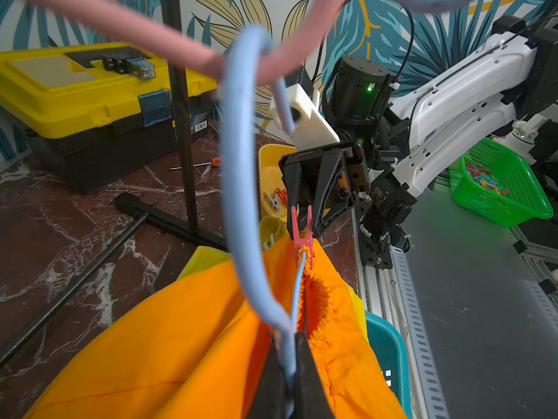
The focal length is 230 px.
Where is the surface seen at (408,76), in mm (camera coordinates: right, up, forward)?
(350, 337, 615)

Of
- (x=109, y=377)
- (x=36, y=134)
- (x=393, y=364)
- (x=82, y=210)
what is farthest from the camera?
(x=82, y=210)

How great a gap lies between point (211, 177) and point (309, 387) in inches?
21.49

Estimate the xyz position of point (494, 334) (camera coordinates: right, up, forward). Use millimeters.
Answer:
(439, -238, 458)

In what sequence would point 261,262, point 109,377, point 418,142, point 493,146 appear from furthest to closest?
1. point 493,146
2. point 418,142
3. point 109,377
4. point 261,262

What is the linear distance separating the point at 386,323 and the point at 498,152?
0.989 m

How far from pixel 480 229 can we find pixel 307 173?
27.67 inches

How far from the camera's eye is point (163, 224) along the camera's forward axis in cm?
44.3

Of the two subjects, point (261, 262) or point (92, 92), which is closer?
point (261, 262)

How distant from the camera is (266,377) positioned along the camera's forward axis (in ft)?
0.230

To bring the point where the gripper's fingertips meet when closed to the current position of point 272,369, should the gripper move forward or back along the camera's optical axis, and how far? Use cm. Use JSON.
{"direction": "back", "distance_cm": 2.2}

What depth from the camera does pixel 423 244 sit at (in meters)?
0.584

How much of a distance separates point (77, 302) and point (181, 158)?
24.5 cm

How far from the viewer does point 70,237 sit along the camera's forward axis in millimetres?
403

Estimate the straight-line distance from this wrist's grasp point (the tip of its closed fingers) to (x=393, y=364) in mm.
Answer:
276

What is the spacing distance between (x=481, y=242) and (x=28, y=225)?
1.014 meters

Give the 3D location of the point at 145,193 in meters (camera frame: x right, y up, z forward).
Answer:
(-0.275, 0.031, 0.497)

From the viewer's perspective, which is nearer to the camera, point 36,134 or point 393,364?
point 393,364

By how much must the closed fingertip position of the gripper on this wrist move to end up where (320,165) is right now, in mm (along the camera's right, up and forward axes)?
(42, 95, 160)

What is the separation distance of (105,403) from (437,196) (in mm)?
873

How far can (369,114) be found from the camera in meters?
0.293

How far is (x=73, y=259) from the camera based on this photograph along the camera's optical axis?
1.252 ft

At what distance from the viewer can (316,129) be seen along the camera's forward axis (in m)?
0.243

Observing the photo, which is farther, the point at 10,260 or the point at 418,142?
the point at 10,260

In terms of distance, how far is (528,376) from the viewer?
1.366 ft

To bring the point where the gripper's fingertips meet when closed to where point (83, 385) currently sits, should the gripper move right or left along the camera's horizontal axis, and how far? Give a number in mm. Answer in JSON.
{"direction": "left", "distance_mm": 145}

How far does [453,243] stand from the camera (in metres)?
0.611
